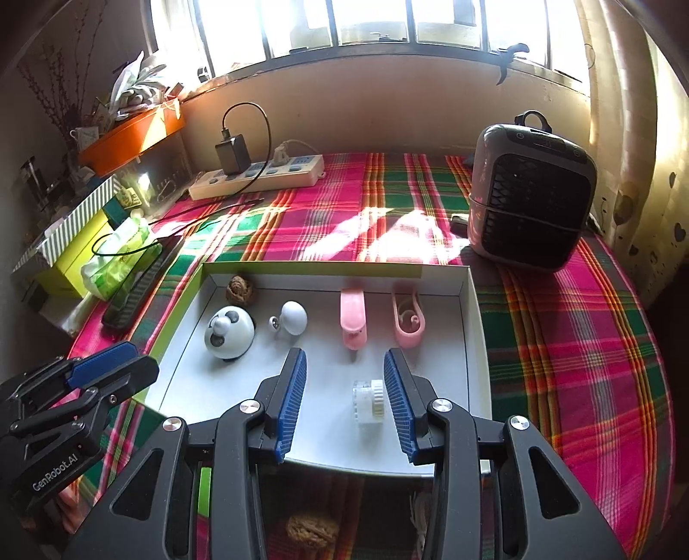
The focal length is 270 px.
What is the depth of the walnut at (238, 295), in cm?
23.3
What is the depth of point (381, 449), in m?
0.141
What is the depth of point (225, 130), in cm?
36.3
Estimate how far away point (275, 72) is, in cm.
37.4
